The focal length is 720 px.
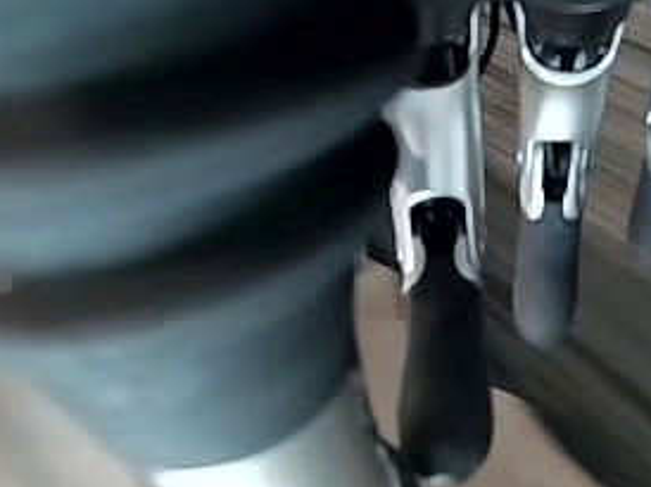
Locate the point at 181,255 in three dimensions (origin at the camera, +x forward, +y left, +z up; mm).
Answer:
(63, 12, -1)

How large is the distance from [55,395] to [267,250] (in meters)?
0.025

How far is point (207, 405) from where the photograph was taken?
0.240ft

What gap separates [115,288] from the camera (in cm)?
6.3

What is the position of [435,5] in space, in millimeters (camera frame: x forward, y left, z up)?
(83, -13, 27)

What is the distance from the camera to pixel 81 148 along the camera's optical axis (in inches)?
2.18

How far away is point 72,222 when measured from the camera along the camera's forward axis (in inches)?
2.30

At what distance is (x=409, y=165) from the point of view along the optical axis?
136 millimetres

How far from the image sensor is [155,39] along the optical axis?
0.054 meters

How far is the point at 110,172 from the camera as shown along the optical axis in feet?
0.184

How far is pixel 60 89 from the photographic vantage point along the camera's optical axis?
0.178 feet

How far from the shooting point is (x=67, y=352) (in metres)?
0.064

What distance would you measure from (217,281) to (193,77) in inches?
0.67

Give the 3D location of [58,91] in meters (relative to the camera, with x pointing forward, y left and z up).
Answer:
(0.054, 0.018, 0.010)
